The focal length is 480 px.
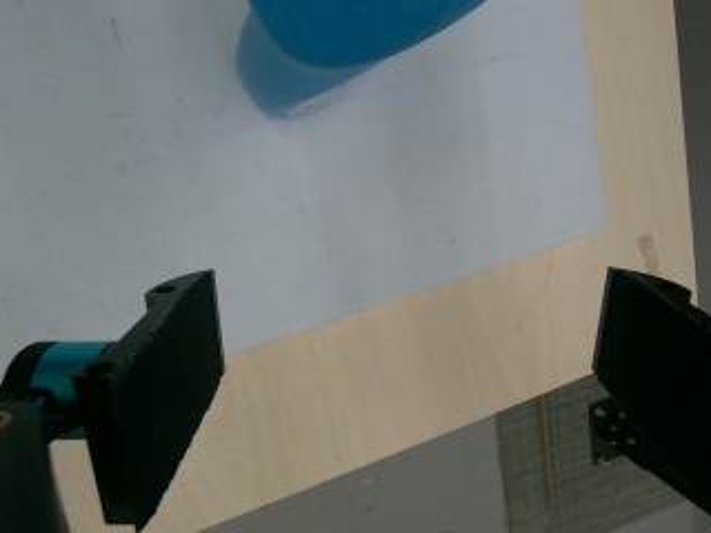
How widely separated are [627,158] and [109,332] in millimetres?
358

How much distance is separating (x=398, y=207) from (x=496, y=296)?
10.1 cm

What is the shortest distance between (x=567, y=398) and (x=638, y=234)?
0.85 metres

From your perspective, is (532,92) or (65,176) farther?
(532,92)

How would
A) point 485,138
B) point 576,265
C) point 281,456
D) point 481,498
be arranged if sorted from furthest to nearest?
point 481,498 → point 576,265 → point 281,456 → point 485,138

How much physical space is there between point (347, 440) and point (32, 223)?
230 millimetres

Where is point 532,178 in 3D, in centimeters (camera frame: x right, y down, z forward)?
(11.5, -5.7, 31.4)

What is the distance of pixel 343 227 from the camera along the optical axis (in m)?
0.29

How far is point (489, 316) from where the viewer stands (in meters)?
0.34

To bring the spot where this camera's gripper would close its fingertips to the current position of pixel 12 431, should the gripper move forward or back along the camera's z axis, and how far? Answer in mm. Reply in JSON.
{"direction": "back", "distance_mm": 56}

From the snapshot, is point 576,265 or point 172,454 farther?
point 576,265

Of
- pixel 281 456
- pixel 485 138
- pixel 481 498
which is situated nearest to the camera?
pixel 485 138

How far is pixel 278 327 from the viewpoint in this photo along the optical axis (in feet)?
0.95

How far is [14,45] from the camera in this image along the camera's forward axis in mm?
232

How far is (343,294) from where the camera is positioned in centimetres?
29.6

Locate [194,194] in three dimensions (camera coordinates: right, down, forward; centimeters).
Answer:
(-8.8, -4.0, 26.4)

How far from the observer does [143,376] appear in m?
0.07

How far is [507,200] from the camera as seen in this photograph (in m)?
0.31

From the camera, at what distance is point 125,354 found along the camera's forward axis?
0.07 meters

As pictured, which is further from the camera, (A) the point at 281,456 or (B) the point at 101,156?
(A) the point at 281,456

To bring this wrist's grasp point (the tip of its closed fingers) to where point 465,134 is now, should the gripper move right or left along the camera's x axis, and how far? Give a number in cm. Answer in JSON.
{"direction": "right", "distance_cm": 5.8}

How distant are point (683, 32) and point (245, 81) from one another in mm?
1182

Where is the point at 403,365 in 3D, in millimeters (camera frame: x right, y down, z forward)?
(33, 67, 329)

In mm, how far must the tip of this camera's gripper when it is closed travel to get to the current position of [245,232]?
180

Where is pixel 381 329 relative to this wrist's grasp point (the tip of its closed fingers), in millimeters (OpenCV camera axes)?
(8, 35, 208)

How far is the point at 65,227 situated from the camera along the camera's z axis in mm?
252

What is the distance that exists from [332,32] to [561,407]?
115.3 cm
